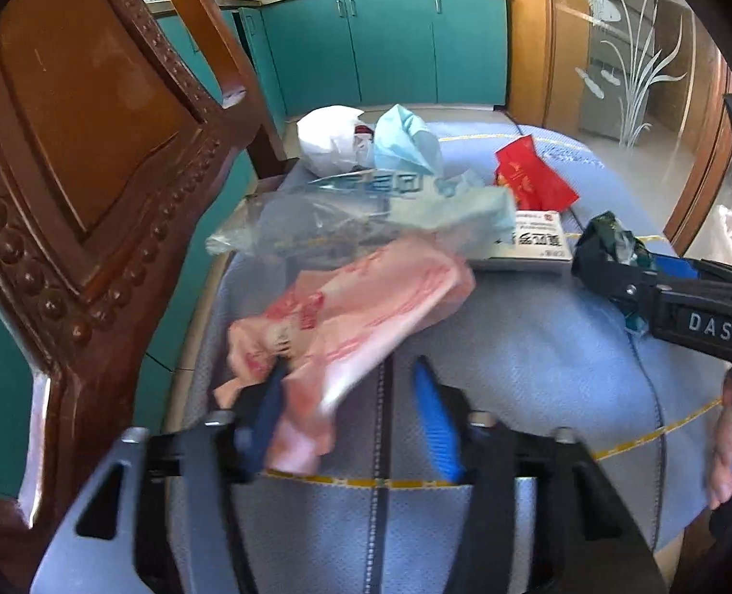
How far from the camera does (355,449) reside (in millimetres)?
126

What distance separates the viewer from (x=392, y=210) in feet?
0.36

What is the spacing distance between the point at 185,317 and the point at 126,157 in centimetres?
65.4

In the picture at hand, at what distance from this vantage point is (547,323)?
14.9 centimetres

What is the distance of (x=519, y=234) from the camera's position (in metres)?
0.16

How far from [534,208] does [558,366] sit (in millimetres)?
118

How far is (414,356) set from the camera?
0.15 metres

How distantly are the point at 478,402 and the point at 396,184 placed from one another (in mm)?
108

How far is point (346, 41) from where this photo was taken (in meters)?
1.06

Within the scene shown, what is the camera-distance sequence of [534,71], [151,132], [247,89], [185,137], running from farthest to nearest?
[534,71], [247,89], [185,137], [151,132]

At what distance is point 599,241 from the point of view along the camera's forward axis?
0.412 feet

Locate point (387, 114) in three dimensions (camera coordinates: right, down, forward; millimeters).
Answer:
(19, -143, 200)

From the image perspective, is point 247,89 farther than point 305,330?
Yes

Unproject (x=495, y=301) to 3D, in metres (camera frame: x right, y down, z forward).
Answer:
(0.077, 0.003, 0.163)

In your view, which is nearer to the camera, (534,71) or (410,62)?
(534,71)

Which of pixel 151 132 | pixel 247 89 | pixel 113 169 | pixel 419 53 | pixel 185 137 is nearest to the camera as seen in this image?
pixel 113 169

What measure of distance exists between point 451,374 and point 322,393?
0.07 m

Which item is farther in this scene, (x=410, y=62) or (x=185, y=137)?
(x=410, y=62)

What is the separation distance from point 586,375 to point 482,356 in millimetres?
66

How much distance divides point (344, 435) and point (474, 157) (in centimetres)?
26.7

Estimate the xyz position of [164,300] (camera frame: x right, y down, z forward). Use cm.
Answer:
(-9.3, 0.2, 11.3)

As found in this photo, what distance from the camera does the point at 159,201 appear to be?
4.61 inches

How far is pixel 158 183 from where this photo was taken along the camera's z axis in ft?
0.38
